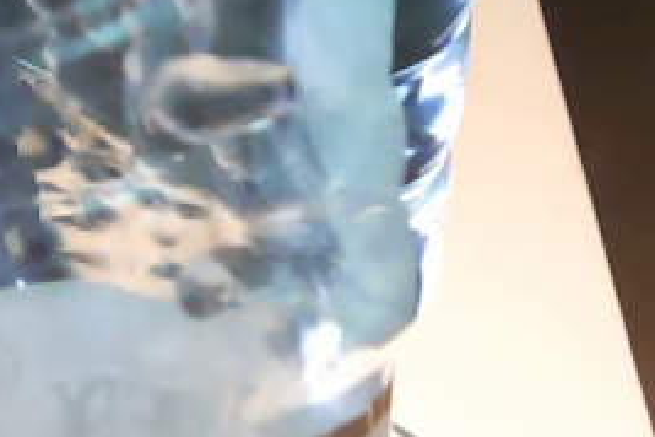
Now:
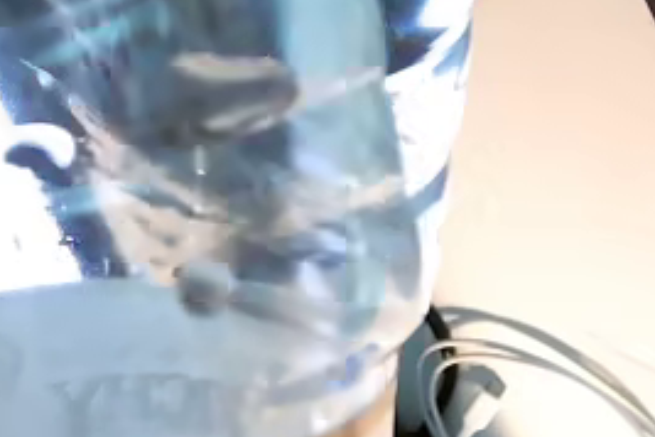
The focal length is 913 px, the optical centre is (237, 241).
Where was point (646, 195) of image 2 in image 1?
[550, 341]
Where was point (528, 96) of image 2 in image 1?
[453, 215]
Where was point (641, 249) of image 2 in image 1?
[536, 392]
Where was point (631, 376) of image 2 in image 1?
out of view
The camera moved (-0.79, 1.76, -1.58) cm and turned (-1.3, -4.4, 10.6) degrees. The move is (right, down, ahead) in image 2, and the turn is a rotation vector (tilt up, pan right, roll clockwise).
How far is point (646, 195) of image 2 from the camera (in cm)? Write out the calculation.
Same point in image 1: (550, 341)
Lens distortion: small
Without the rotation = (550, 341) rotated by (1.3, 4.4, -10.6) degrees = (641, 255)
Shift in y = 255 - 195 = 60 px
Pixels from centre = 255 - 241 = 14 px
Depth = (focal length × move down - pixels from centre × move ahead) / shift = (913 × 1.76 - 14 × (-1.58)) / 60 = (1606.88 - (-22.12)) / 60 = 1629 / 60 = 27.1 cm
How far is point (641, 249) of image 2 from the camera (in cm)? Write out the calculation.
Same point in image 1: (536, 392)
Lens distortion: small
Without the rotation = (536, 392) rotated by (1.3, 4.4, -10.6) degrees = (636, 309)
Shift in y = 309 - 249 = 60 px
Pixels from centre = 309 - 241 = 68 px
Depth = (focal length × move down - pixels from centre × move ahead) / shift = (913 × 1.76 - 68 × (-1.58)) / 60 = (1606.88 - (-107.44)) / 60 = 1714.32 / 60 = 28.6 cm
